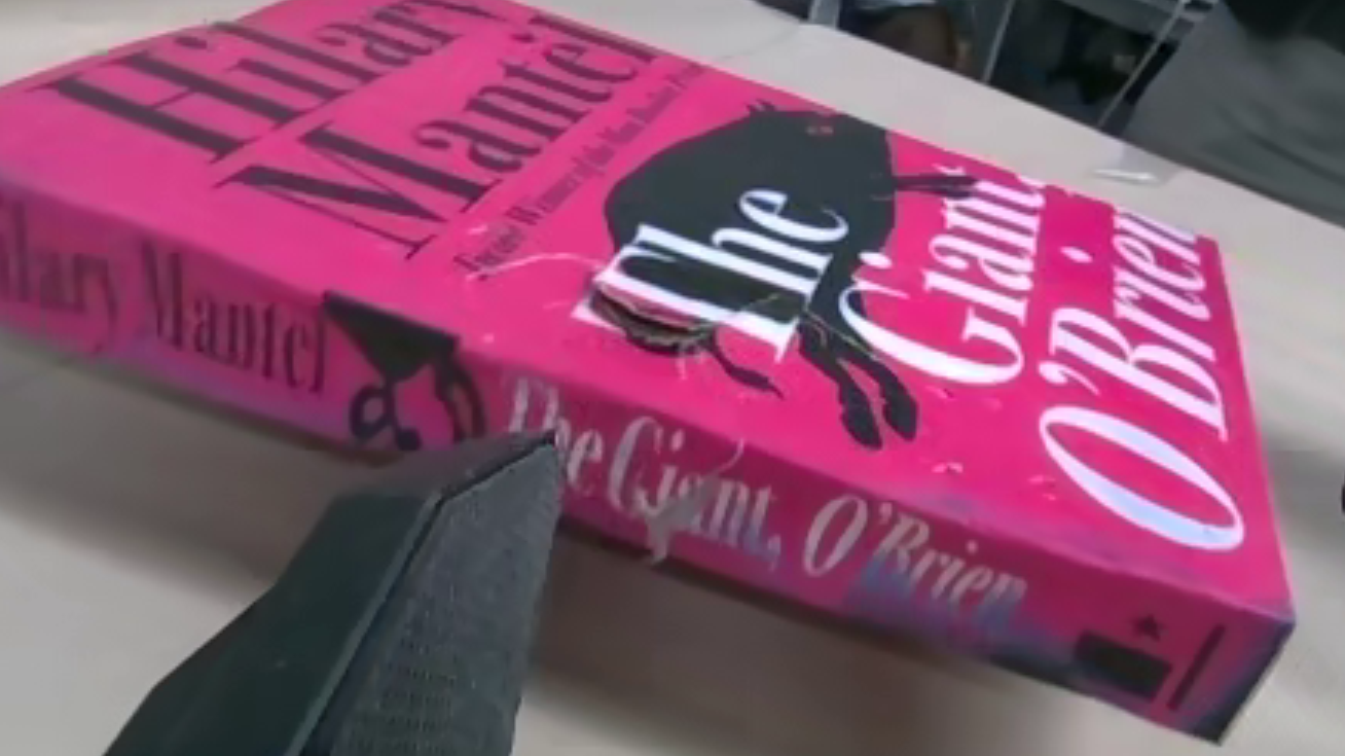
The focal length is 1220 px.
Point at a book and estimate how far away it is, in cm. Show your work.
Location: (843, 368)
Edge pixels: (21, 80), (1273, 518)
Size in the image = √((1273 - 21)² + (518 - 80)²) = 1326 px
Actual size ≈ 23.1 cm
Depth = focal length × actual size / size in the image = 1220 × 23.1 / 1326 = 21.3 cm
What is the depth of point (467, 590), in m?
0.081
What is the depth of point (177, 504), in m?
0.216
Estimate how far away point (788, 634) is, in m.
0.231
